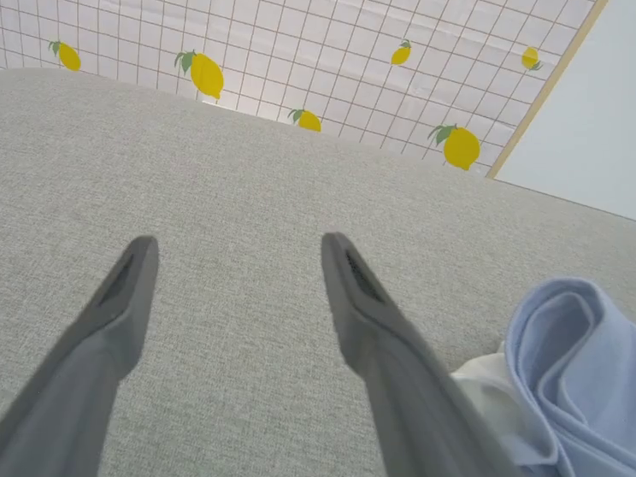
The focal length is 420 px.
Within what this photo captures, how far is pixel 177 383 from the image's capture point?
18.9 cm

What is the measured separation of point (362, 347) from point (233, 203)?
0.228m

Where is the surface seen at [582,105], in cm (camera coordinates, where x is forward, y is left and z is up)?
(112.0, -62.5, 32.3)

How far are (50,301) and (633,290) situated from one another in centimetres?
42.7

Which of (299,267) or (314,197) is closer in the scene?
(299,267)

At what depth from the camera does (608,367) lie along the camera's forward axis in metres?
0.202

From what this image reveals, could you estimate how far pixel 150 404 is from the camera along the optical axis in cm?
17.8

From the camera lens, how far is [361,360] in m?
0.084

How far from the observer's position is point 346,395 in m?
0.216

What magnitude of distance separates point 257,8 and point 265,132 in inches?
21.44

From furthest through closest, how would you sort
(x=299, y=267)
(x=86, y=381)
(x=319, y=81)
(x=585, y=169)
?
(x=585, y=169) → (x=319, y=81) → (x=299, y=267) → (x=86, y=381)

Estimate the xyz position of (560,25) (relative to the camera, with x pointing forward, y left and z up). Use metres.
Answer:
(0.848, -0.444, 0.398)

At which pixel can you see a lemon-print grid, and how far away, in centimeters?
(278, 20), 83.0 centimeters

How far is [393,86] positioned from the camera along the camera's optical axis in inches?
36.18

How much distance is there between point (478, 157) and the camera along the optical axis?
1019mm

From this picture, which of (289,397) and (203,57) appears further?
(203,57)

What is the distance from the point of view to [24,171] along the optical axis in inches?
10.12

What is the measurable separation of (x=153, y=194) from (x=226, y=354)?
13.4 centimetres
